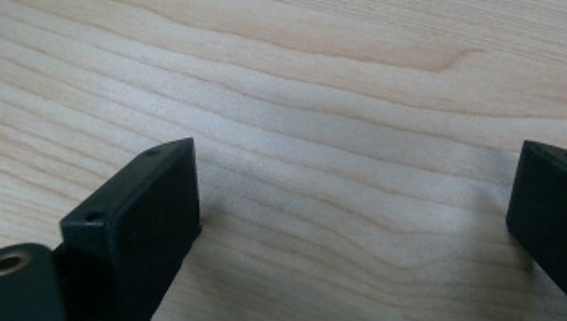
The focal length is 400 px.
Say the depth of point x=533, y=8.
Around 5.0 inches.
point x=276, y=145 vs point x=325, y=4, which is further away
Point x=325, y=4.
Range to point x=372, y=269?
Around 3.8 inches.
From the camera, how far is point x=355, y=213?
Around 4.0 inches.
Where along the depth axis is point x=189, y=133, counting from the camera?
Around 4.6 inches.
